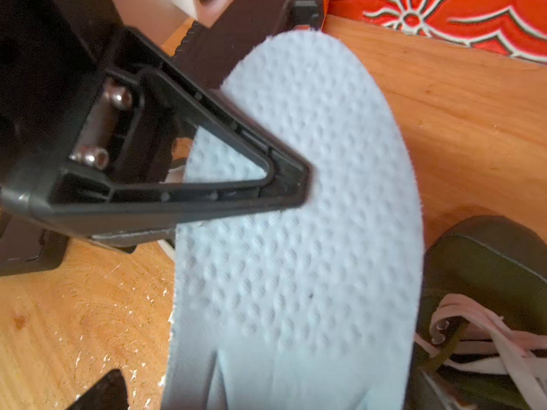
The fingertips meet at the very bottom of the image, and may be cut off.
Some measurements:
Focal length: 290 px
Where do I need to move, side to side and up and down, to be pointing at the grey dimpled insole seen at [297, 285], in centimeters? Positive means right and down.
(0.8, -3.0)
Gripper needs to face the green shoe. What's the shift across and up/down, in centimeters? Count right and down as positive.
(12.0, 4.8)
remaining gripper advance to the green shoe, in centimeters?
3.5
